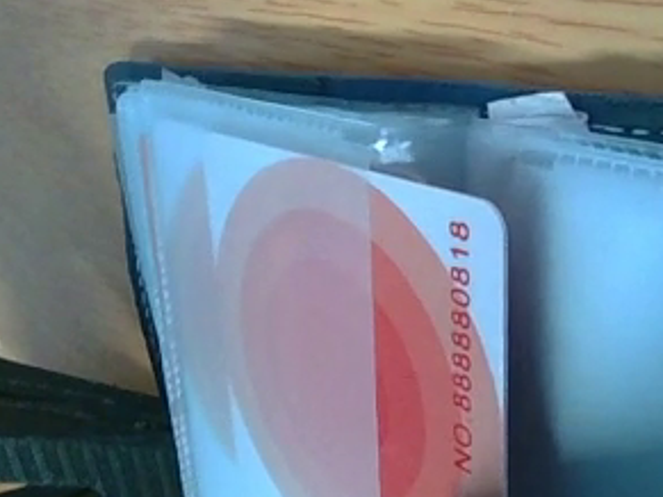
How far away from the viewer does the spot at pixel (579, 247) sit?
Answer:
8.5 cm
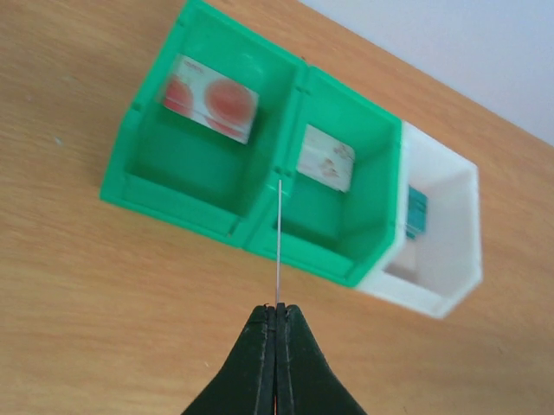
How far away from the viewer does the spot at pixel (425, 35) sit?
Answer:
49.4 cm
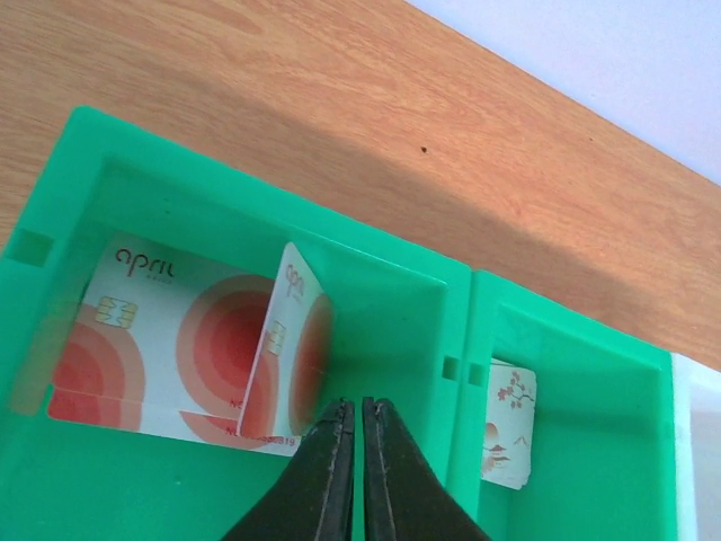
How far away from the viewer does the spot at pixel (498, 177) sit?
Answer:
28.2 cm
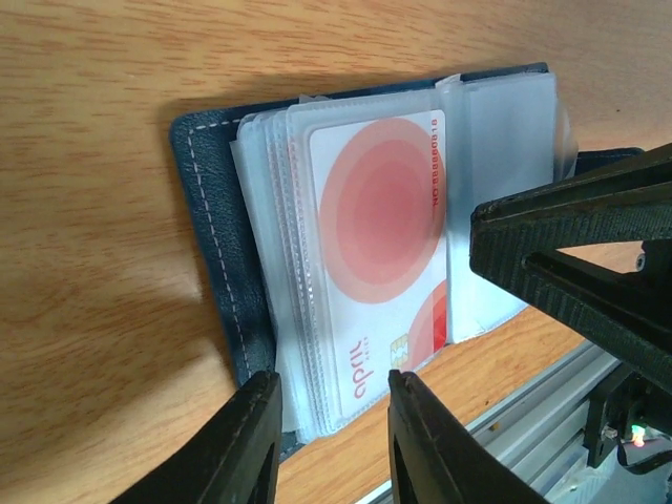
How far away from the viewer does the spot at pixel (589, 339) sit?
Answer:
11.3 cm
